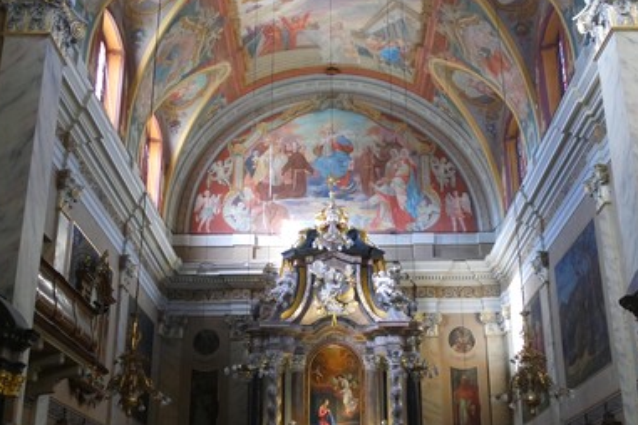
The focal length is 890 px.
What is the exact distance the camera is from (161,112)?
18.7 m

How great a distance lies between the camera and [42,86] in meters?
8.96

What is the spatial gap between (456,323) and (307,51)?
271 inches

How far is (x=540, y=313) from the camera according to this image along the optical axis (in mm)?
16014

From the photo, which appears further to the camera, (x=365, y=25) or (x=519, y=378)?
(x=365, y=25)

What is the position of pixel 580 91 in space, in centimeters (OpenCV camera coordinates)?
(360, -167, 1229)

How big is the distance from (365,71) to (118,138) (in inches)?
301

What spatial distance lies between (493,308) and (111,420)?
884 centimetres

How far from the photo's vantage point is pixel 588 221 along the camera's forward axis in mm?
12834

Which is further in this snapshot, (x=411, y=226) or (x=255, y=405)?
(x=411, y=226)

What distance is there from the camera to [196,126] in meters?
20.0

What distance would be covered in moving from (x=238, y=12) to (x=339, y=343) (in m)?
6.87

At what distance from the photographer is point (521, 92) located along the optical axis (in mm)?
16071

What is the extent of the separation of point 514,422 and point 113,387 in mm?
9929

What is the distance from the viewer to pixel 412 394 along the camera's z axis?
17752 millimetres

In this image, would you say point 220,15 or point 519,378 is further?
point 220,15

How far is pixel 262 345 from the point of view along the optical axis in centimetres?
1790

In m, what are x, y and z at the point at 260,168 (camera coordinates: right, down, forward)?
(-1.38, -1.05, 21.04)

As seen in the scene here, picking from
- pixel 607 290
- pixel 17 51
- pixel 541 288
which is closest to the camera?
pixel 17 51

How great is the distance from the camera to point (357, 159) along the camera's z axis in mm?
21191

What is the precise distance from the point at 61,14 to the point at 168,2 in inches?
227

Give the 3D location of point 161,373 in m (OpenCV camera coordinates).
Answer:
(-3.30, 3.39, 18.79)

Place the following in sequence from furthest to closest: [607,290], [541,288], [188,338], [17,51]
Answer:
[188,338]
[541,288]
[607,290]
[17,51]
